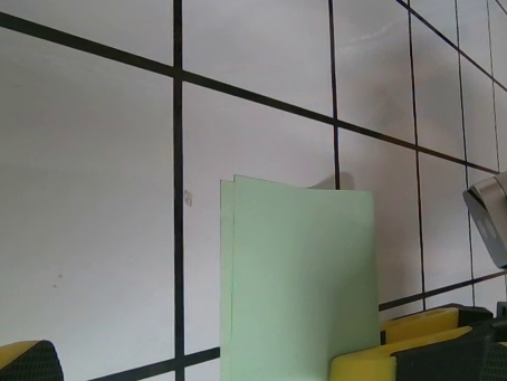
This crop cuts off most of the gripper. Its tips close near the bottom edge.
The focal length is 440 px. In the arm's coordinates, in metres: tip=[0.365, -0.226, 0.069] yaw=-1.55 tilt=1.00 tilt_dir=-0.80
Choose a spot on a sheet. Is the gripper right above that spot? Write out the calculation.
Sheet: at (295, 311)
Spot straight below the gripper: (119, 333)
Offset right in the image ~ 0.084 m
Offset up in the image ~ 0.001 m
Image right, in the arm's axes = (cos(yaw), sin(yaw)) = (cos(-1.55), sin(-1.55)) = (0.021, -1.000)
Image up, in the arm's axes = (-sin(yaw), cos(yaw)) = (1.000, 0.021)
Move = offset right * image right + offset up * image up = 0.084 * (0.021, -1.000) + 0.001 * (1.000, 0.021) = (0.003, -0.084) m
New position = tip + move = (0.365, -0.226) + (0.003, -0.084) = (0.368, -0.310) m
Length of the move = sqrt(0.003**2 + (-0.084)**2) = 0.084 m
Lined up (within 0.02 m)? 0.084 >= 0.02, so no
